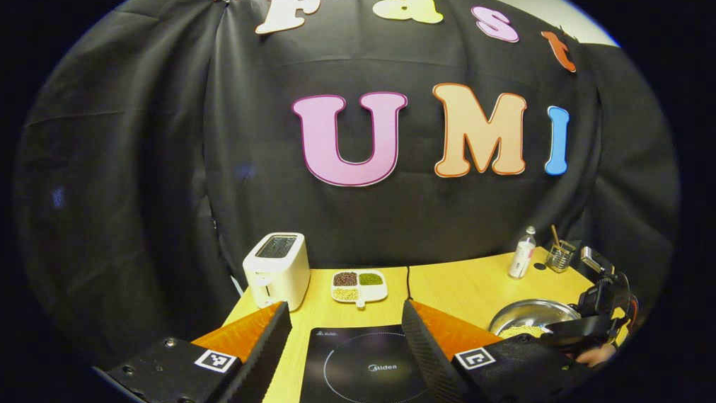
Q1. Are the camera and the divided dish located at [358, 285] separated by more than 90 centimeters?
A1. No

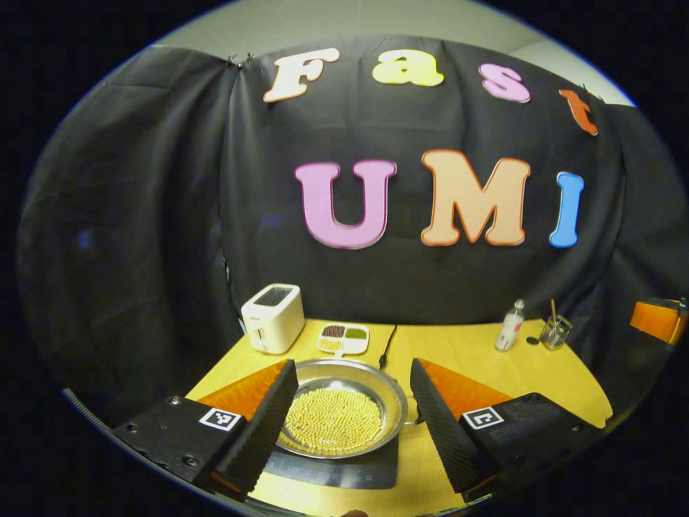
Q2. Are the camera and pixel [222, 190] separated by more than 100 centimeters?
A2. No

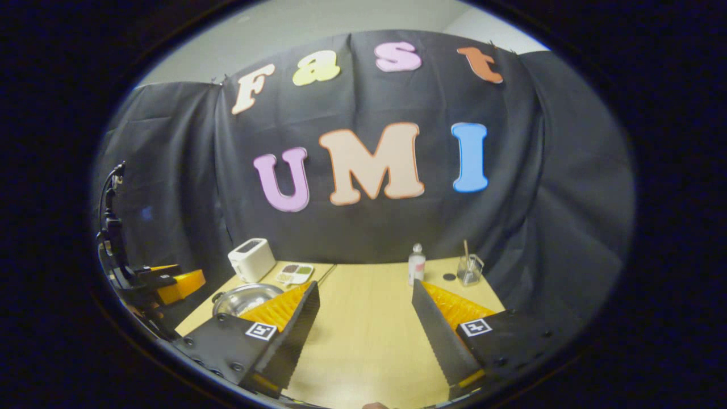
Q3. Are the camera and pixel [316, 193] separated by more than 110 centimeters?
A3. No

